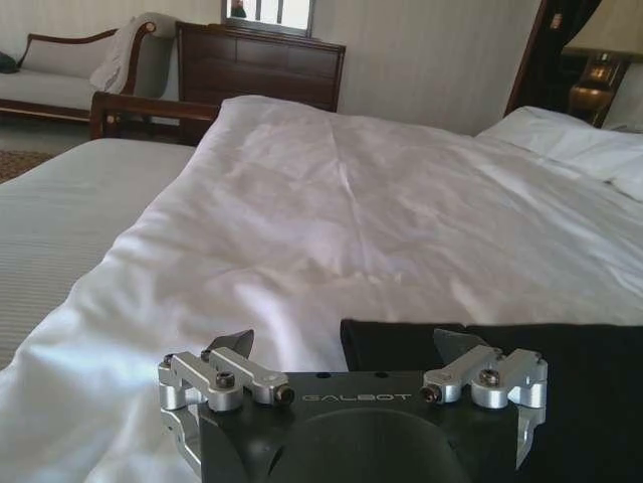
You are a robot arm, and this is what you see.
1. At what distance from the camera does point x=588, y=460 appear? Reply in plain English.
Along the camera's viewing axis, point x=588, y=460 is 26.7 cm out.
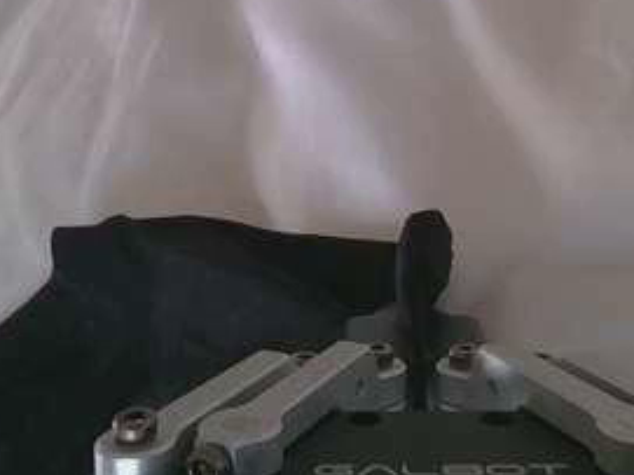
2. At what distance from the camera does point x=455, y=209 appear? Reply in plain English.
Along the camera's viewing axis, point x=455, y=209 is 23.6 cm out.
